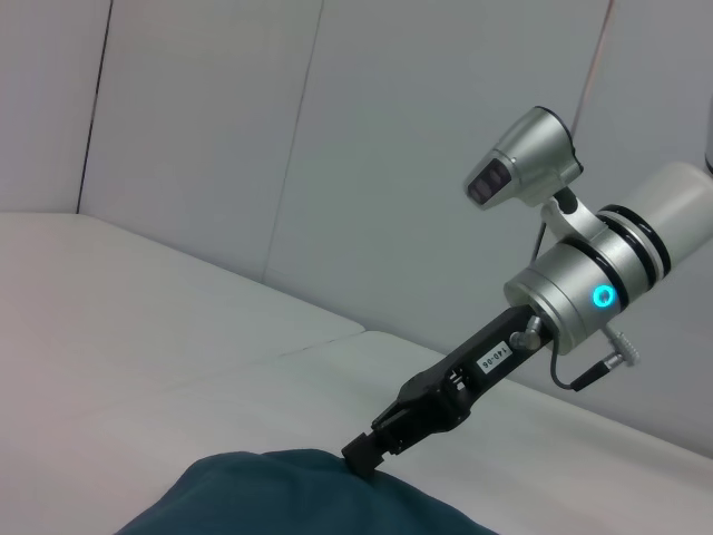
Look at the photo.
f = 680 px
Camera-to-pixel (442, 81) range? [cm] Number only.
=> 90.6
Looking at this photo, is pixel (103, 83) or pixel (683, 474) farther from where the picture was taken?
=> pixel (103, 83)
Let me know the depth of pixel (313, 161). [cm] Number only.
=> 100.2
